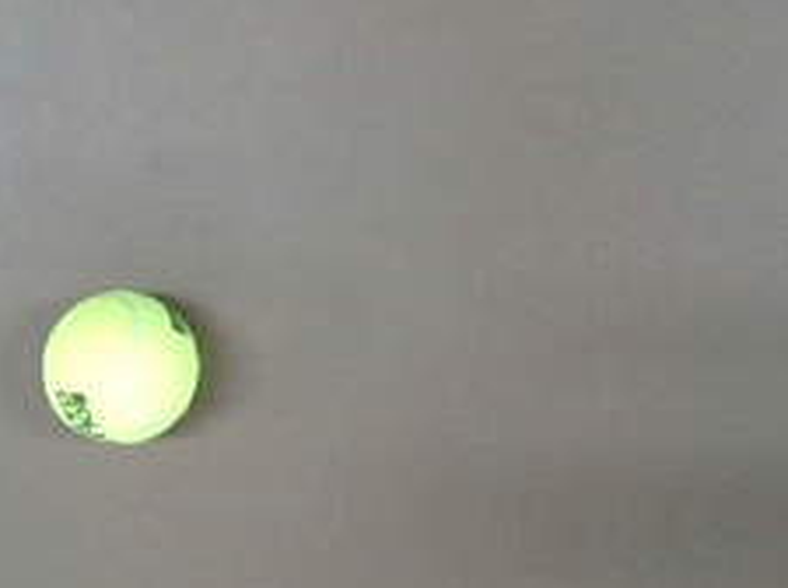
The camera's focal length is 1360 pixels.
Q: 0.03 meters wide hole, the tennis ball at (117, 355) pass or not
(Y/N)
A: N
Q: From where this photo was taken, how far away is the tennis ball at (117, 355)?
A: ~0.58 meters
